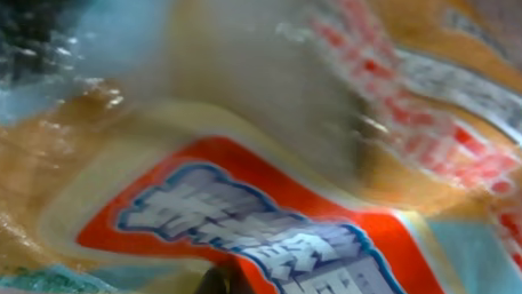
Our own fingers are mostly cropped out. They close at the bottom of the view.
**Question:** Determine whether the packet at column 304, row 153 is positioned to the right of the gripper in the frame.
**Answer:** Yes

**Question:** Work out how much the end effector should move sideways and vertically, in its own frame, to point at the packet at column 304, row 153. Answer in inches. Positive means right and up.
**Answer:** [0.8, 1.3]

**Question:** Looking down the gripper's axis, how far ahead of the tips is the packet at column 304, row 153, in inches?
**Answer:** 0.4

